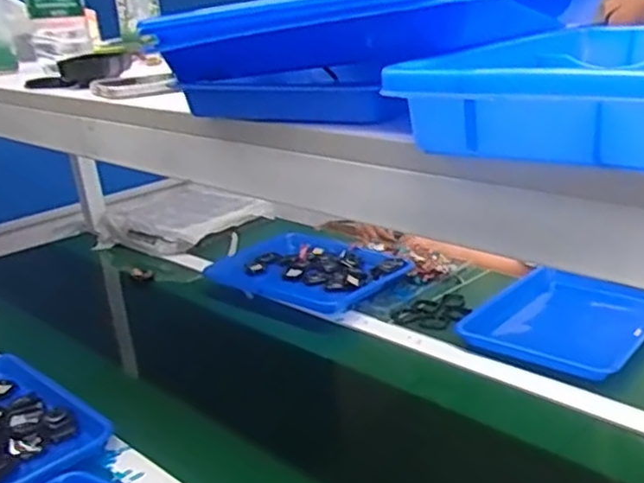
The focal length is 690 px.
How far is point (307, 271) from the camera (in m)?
1.22
